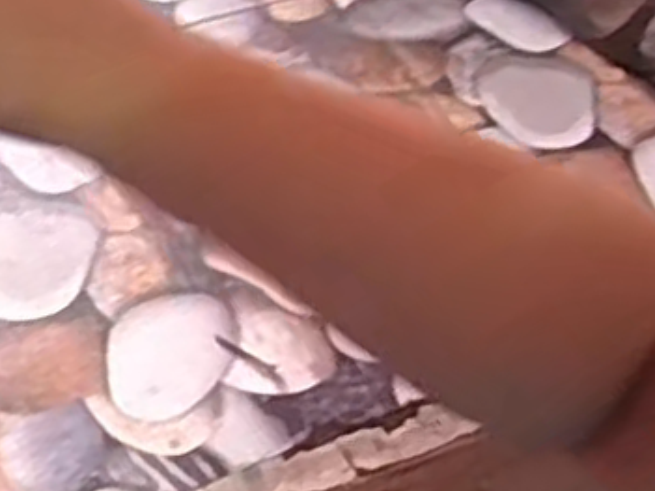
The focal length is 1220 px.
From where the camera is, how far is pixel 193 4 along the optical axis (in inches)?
39.09

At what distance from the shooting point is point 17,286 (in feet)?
2.619

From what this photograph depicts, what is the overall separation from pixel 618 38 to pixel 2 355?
515mm

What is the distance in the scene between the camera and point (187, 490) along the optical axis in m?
0.711

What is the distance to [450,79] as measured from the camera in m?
0.942

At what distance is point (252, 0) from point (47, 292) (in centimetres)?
33.6

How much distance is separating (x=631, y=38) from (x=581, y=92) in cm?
5.7

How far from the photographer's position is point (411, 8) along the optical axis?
3.305 ft

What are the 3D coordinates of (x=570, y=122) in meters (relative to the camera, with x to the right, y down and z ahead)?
(0.182, -0.093, 0.919)

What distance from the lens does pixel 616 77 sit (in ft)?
3.104

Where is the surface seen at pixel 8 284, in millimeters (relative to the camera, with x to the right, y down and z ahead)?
(-210, 25, 799)

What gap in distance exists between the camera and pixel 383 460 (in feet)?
2.399

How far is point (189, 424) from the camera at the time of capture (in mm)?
735

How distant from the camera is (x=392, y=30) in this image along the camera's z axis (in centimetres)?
97.9

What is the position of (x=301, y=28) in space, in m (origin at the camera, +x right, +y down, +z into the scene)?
(-0.021, -0.176, 0.979)

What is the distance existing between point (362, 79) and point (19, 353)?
343 mm
